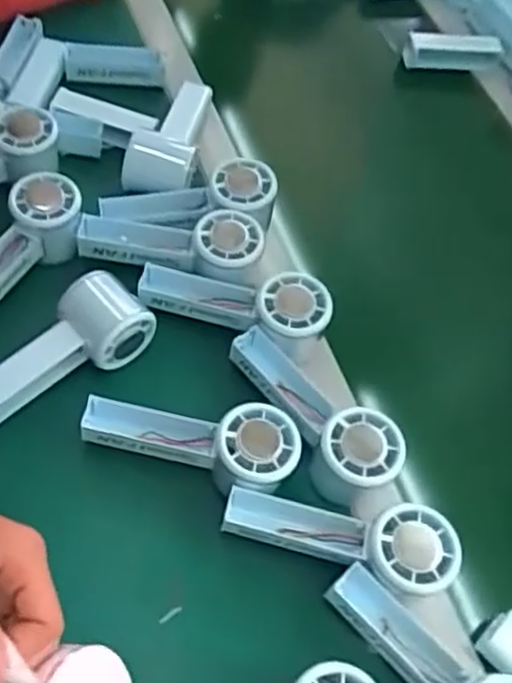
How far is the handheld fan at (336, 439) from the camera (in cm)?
52.0
